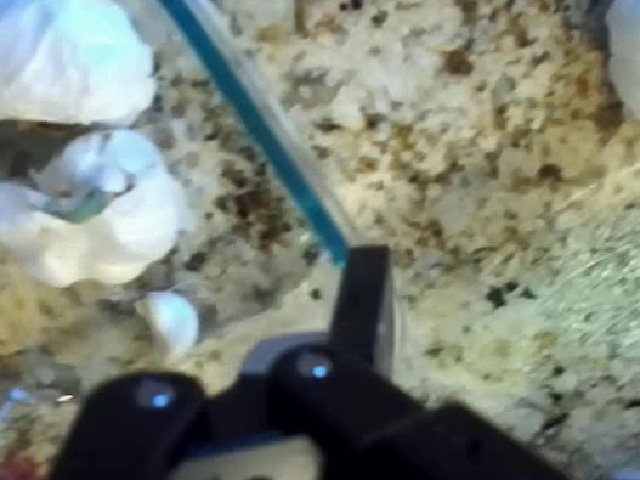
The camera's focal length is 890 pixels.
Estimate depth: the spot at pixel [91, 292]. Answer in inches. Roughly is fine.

12in

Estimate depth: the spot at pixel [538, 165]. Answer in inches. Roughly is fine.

11in

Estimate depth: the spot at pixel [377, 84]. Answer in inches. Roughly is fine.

11in

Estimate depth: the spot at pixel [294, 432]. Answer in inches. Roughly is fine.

4in

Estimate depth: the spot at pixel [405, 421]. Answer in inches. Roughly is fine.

4in

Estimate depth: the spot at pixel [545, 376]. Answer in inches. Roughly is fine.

12in

